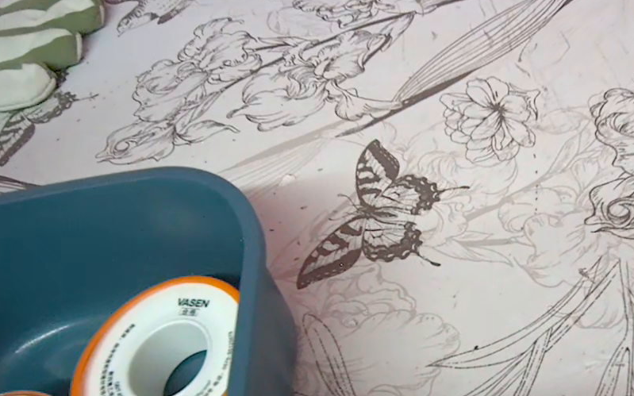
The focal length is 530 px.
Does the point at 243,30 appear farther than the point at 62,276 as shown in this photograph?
Yes

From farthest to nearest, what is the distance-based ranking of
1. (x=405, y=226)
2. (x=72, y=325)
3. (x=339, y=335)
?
(x=72, y=325), (x=405, y=226), (x=339, y=335)

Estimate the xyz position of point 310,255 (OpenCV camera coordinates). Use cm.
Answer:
(-0.1, 2.7, 27.0)

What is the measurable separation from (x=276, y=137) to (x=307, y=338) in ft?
0.43

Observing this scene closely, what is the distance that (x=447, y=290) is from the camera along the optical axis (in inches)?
9.04

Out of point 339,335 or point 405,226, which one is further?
point 405,226

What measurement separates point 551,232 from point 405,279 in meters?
0.07

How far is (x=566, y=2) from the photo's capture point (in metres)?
0.33

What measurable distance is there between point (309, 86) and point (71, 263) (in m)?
0.16

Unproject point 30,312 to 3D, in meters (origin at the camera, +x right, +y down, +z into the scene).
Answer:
(-0.120, 0.051, 0.280)

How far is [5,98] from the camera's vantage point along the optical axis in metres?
0.43

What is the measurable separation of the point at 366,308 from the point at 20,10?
37.8cm

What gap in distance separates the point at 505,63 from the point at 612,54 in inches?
2.44

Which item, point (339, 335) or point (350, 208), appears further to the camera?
point (350, 208)

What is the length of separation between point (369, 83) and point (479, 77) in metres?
0.07

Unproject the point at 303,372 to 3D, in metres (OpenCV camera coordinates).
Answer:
(-0.005, 0.069, 0.229)

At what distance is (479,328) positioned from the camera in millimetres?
212

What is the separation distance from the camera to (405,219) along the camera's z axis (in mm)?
264

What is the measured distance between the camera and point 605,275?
205mm

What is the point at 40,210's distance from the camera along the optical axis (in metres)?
0.25

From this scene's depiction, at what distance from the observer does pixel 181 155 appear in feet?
1.15

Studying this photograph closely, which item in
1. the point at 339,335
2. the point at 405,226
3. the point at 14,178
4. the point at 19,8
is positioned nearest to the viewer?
the point at 339,335

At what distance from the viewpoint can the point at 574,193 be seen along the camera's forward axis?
23.9 centimetres
